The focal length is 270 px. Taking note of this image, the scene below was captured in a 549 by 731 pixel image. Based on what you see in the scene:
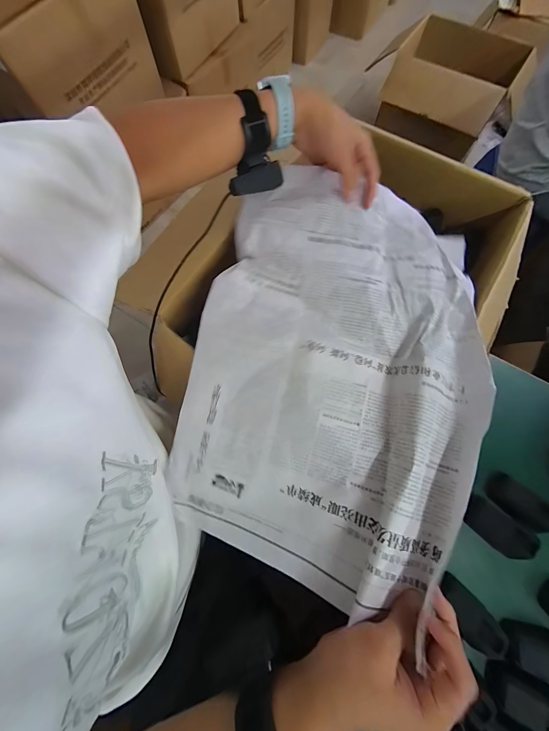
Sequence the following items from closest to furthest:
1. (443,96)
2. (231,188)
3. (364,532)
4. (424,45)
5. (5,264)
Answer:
(5,264), (364,532), (231,188), (443,96), (424,45)

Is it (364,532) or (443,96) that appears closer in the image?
(364,532)

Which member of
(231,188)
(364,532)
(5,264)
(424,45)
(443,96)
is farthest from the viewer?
(424,45)

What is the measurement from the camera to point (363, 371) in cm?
34.0

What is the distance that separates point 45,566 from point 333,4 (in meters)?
2.858

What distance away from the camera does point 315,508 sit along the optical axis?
33.4cm

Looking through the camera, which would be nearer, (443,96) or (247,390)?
(247,390)

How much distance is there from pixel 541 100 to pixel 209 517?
1222 millimetres

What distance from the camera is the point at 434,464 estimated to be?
314 millimetres

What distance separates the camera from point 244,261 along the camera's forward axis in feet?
1.148

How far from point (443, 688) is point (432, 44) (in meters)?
2.070

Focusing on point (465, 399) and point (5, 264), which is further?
point (465, 399)

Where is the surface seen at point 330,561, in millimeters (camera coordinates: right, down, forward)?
(61, 212, 315)

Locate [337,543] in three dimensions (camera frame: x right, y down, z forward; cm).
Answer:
(6.9, 19.6, 31.8)

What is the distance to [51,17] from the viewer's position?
0.664m

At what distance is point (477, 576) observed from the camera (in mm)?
393

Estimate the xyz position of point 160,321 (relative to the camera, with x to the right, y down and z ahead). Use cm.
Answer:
(-15.9, -6.5, 37.0)

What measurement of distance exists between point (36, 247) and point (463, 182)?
606mm

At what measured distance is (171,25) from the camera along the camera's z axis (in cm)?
88.1

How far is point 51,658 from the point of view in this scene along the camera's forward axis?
193 millimetres

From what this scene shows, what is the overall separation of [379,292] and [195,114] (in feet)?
0.939

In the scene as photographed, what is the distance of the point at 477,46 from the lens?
1.096 m

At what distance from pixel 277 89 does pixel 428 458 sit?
1.494ft
